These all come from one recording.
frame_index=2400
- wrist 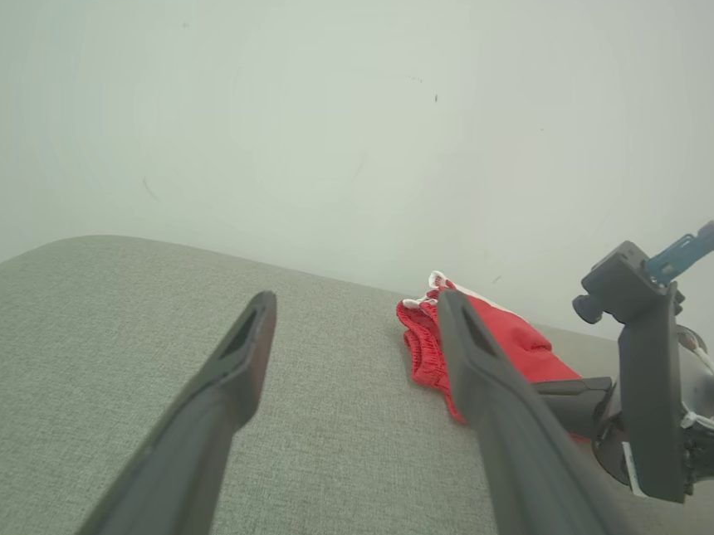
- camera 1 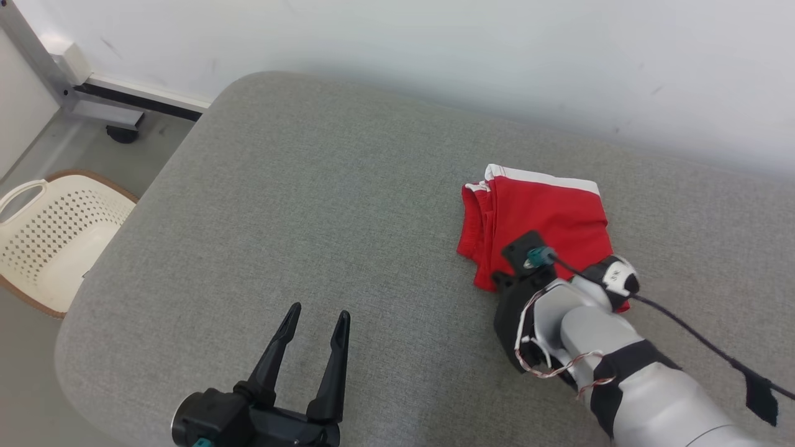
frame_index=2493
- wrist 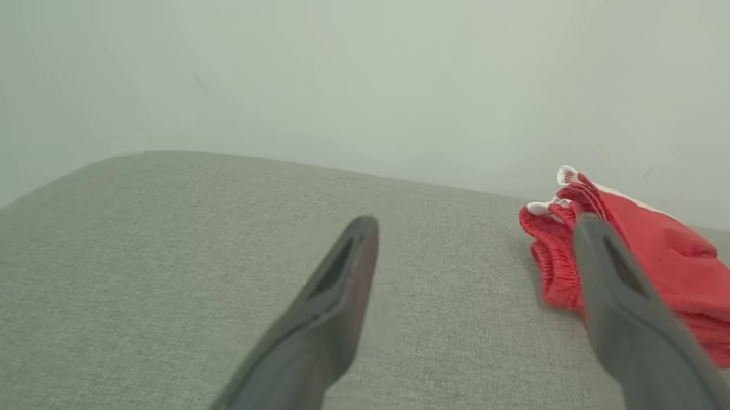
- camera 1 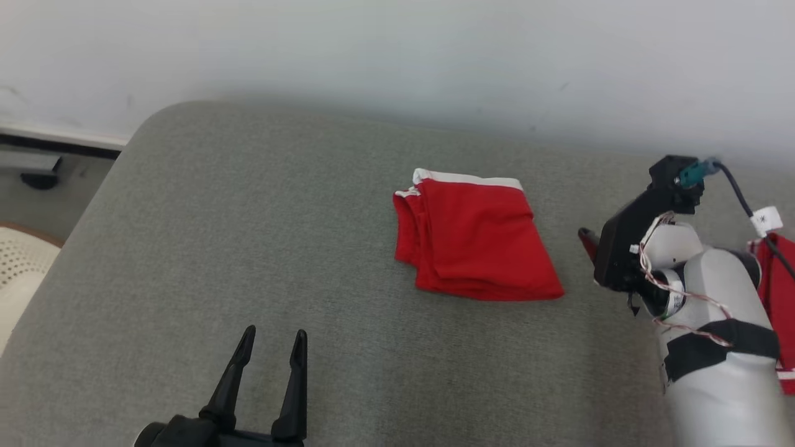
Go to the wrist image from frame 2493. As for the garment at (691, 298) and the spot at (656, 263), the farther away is the spot at (656, 263).
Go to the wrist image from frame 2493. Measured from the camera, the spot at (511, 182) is 648 mm away.
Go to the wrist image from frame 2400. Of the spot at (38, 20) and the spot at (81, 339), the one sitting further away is the spot at (38, 20).
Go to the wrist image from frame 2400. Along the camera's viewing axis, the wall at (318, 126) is 602 mm out.
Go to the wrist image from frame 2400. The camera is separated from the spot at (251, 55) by 569 mm.
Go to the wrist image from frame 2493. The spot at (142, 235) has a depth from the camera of 383 mm.
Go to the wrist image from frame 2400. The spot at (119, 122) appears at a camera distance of 598 mm.
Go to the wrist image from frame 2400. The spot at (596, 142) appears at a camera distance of 608 mm.
